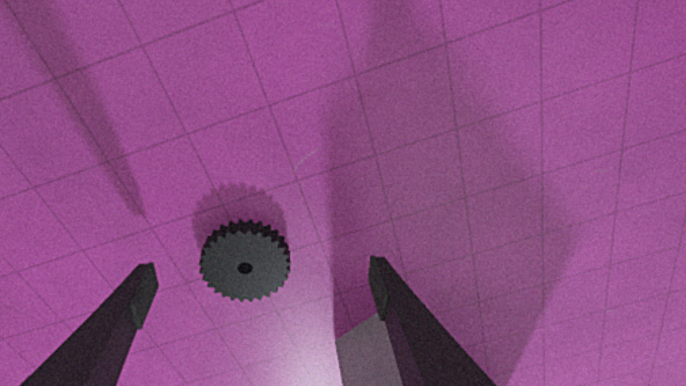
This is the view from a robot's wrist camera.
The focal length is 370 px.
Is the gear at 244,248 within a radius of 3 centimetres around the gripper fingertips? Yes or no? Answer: Yes
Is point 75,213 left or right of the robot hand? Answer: Left
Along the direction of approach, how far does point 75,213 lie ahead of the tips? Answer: 0.014 metres
